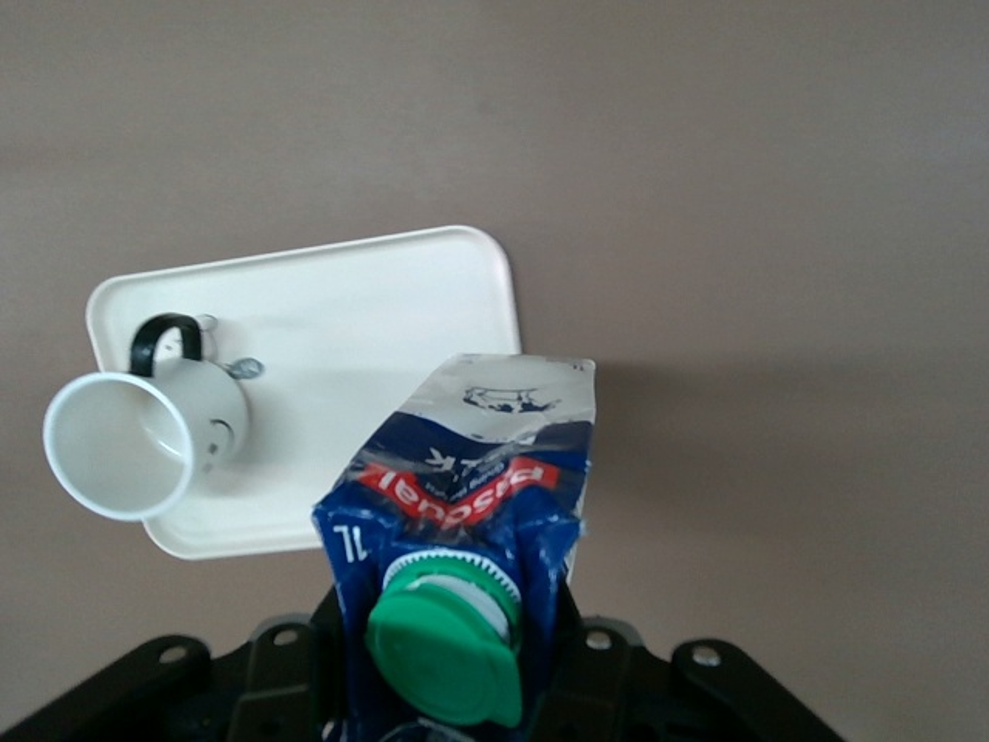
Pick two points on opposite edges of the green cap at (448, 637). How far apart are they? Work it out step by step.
Physical size ≈ 3.3 cm
Edges: (365, 637), (519, 637)
Size in pixels = 519 − 365 = 154 px
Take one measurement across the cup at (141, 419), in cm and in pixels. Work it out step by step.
Physical size ≈ 8.6 cm
Edges: (104, 372), (193, 485)
Size in pixels = √((193 − 104)² + (485 − 372)²) = 144 px
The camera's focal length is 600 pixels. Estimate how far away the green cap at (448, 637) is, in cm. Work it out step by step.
Depth = focal length × physical size / size in pixels = 600 × 3.3 / 154 = 12.9 cm
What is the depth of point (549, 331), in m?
0.425
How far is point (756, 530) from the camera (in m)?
0.446
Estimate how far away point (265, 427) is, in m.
0.452
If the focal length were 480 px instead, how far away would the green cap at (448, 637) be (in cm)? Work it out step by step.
Depth = focal length × physical size / size in pixels = 480 × 3.3 / 154 = 10.3 cm
